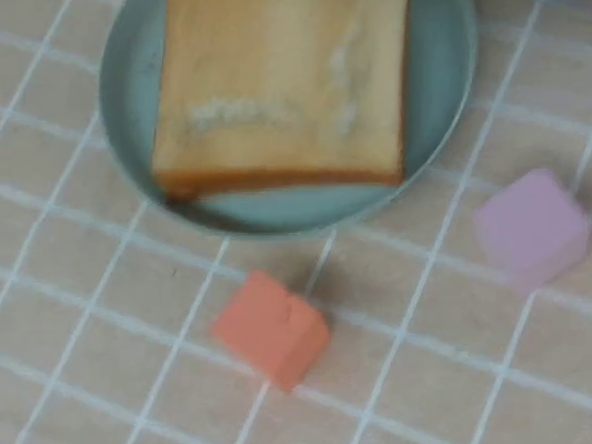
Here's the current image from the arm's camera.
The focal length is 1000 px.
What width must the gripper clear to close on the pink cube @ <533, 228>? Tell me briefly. 4.6 cm, roughly.
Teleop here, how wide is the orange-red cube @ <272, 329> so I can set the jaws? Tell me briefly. 4.9 cm or so.
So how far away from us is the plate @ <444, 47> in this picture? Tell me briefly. 50.3 cm, roughly.
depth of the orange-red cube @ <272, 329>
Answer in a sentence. The depth is 43.8 cm.
